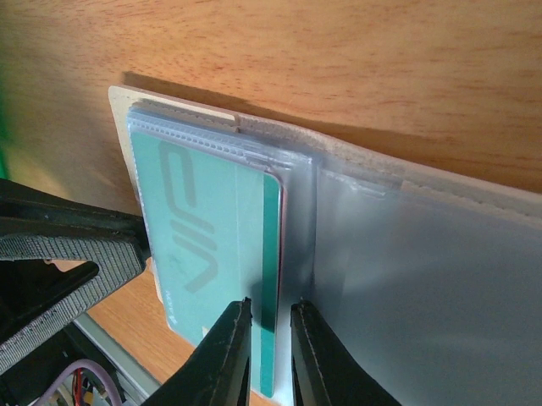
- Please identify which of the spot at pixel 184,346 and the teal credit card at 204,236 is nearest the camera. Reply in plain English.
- The teal credit card at 204,236 is closer to the camera.
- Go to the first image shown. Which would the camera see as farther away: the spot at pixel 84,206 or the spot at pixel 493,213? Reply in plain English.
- That would be the spot at pixel 84,206.
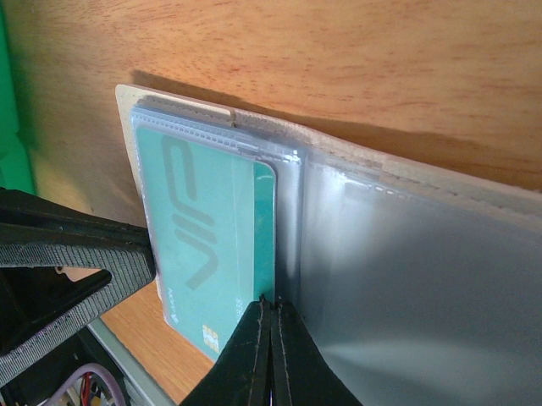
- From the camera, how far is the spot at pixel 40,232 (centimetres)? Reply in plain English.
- 12.0 cm.
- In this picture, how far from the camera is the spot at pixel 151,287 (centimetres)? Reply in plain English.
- I'd say 18.0 cm.
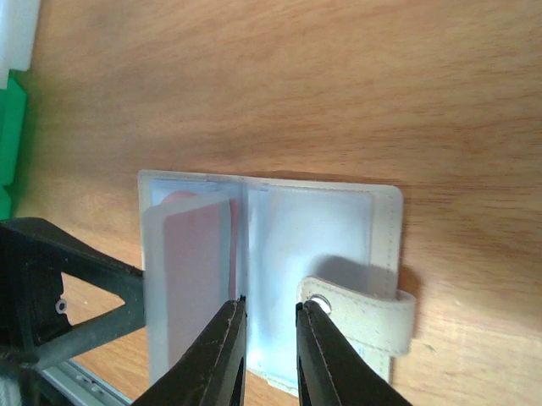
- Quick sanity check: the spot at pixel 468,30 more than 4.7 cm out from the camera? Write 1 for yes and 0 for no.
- 1
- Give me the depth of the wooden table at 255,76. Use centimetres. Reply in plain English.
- I'd estimate 15.6 cm.
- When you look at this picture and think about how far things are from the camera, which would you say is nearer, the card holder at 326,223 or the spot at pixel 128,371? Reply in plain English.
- The card holder at 326,223 is closer to the camera.
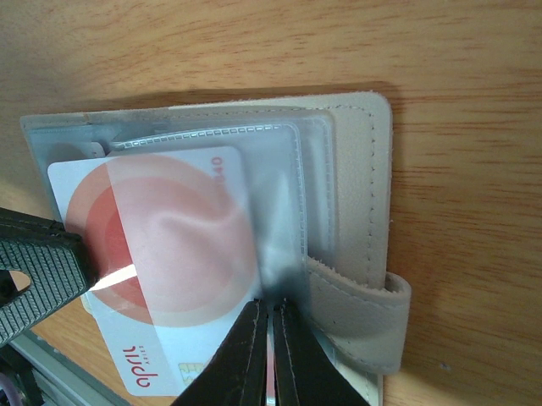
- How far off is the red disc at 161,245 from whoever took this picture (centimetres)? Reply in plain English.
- The red disc at 161,245 sits about 9.3 cm away.
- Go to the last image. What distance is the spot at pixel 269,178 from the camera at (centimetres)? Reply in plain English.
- 7.8 cm, roughly.
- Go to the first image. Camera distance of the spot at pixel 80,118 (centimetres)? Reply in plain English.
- Its depth is about 14.8 cm.
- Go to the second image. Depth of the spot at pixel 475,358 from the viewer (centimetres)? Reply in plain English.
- 6.8 cm, roughly.
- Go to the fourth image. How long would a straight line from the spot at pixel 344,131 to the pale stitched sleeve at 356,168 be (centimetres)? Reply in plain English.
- About 0.8 cm, straight-line.
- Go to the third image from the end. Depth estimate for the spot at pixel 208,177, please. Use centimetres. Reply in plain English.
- Roughly 8.9 cm.
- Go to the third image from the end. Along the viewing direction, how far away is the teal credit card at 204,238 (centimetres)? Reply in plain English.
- It's 10.0 cm away.
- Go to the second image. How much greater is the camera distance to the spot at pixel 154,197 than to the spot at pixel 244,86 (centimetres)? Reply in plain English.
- My estimate is 2.7 cm.
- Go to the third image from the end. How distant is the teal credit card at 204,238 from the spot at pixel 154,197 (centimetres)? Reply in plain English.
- Straight line: 2.5 cm.
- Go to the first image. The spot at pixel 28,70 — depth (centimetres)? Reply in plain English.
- Roughly 16.7 cm from the viewpoint.
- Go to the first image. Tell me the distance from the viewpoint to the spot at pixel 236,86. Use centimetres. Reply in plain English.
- About 8.3 cm.
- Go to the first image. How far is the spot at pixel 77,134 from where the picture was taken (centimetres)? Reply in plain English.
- The depth is 15.8 cm.
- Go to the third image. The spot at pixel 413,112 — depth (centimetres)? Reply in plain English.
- It's 11.9 cm away.
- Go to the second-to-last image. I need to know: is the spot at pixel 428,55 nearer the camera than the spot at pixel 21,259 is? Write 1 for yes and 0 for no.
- 1
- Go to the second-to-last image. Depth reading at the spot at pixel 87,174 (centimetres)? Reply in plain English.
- 25.4 cm or so.
